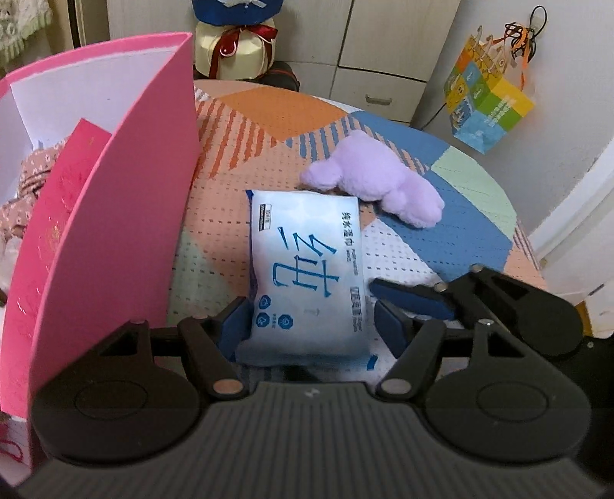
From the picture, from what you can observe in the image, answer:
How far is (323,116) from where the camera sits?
314mm

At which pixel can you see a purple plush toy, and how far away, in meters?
(378, 178), 0.205 meters

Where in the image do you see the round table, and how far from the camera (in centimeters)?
[479,215], 26.5 centimeters

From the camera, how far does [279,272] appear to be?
0.158 metres

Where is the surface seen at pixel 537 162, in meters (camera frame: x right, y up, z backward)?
(0.495, 0.162, -0.463)

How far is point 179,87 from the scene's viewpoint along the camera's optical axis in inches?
5.68

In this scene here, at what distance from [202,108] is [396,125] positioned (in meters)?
0.239

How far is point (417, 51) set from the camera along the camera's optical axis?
0.748 m

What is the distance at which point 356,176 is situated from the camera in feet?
0.668

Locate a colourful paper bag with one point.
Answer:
(487,96)

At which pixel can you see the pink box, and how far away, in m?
[126,215], 0.098 m

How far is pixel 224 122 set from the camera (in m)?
0.271

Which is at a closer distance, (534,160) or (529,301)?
(529,301)

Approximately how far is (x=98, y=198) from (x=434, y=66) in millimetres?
1052

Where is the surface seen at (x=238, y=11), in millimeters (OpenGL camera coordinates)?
(-138, 430, -410)

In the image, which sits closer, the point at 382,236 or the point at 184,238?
the point at 184,238

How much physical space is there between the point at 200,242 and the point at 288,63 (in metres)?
0.769

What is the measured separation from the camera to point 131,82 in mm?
160

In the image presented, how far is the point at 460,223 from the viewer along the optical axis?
9.75 inches

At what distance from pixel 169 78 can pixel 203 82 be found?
25.7 cm

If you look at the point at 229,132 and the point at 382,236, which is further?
the point at 229,132
